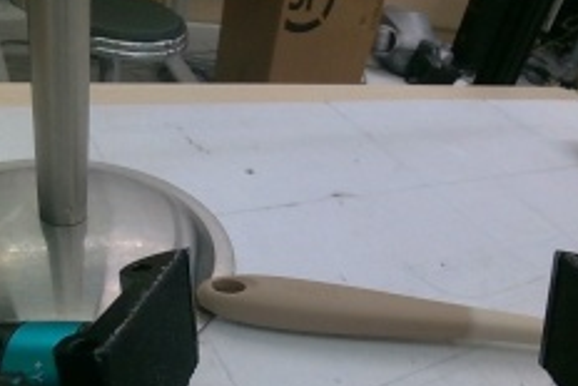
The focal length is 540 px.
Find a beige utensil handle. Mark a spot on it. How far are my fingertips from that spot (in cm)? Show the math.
Where the fingertips would meet: at (365, 297), depth ~ 11.4 cm
Beige utensil handle: at (270, 302), depth ~ 22.4 cm
Ahead = object depth - fingertip depth = 22.4 - 11.4 = 11.0 cm
Right of the fingertips ~ -3.0 cm
Down from the fingertips ~ 1.0 cm
Straight-line distance = sqrt(ahead**2 + right**2 + down**2) = sqrt(11.0**2 + (-3.0)**2 + 1.0**2) = 11.4 cm
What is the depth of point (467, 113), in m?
0.515
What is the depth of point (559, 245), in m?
0.358
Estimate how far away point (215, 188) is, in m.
0.309
